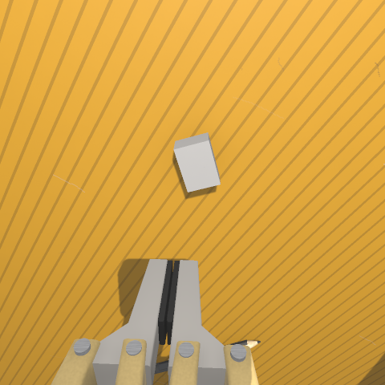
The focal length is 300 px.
From the lens, the surface at x=342, y=103 is about 8.5 in away.
The surface at x=268, y=30 and the block @ x=197, y=162 sit about 3.9 in from each other.
Checking the surface at x=306, y=256 against the block @ x=197, y=162, the one with less depth is the block @ x=197, y=162.
Measured in 3D, the distance from the surface at x=306, y=256 to the surface at x=224, y=299 is 3.8 in.
Going straight from the surface at x=223, y=272 to the surface at x=348, y=74 covers 7.9 in.
Going straight from the surface at x=342, y=103 to the surface at x=290, y=197 covers 3.3 in.
